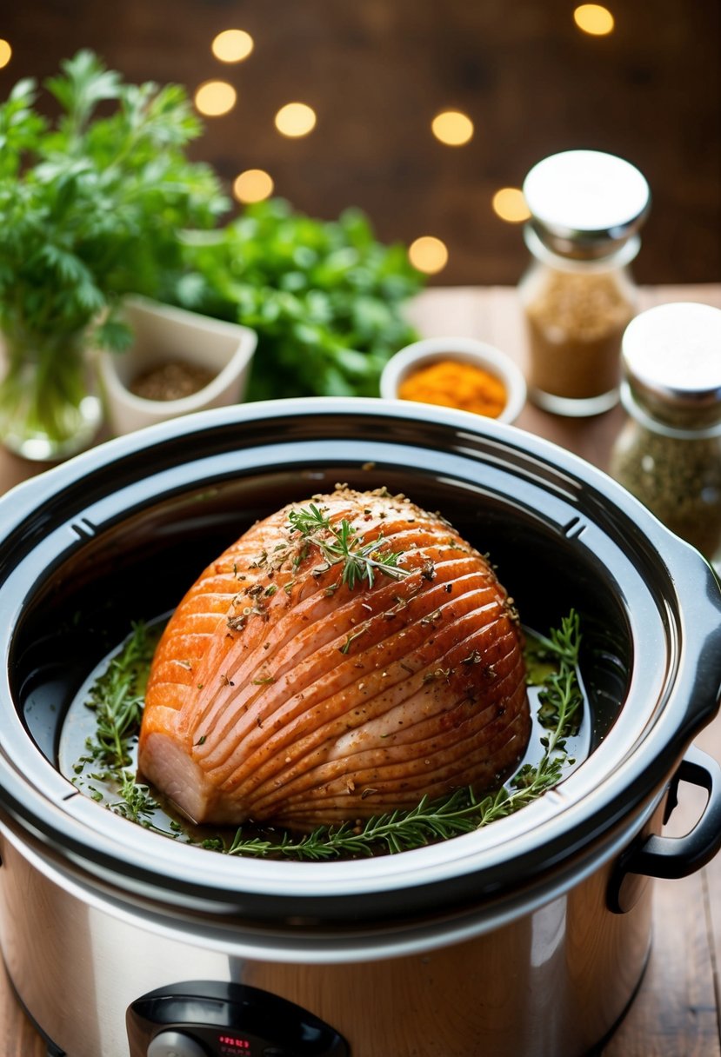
Question: How wide should I open the fingers to get around the metal lid on spice jar seen at (586, 202) in cm? Number only.
Answer: 6.8

Question: How wide should I open the fingers to get around the glass spice jar seen at (579, 277) in cm? Number only.
Answer: 6.0

Question: How wide should I open the fingers to get around the fresh parsley bunch seen at (303, 296) in cm? Number only.
Answer: 14.3

Question: How wide should I open the fingers to get around the small white dish seen at (173, 346) in cm? Number only.
Answer: 9.1

Question: How wide should I open the fingers to get around the spiral cut ham seen at (335, 671) in cm? Number only.
Answer: 16.7

Question: What would the glass spice jar seen at (579, 277) measure tip to tip in cm? Number only.
Answer: 14.9

Question: Report the depth value at the small white dish seen at (173, 346). (in cm) Number only.
Answer: 112.2

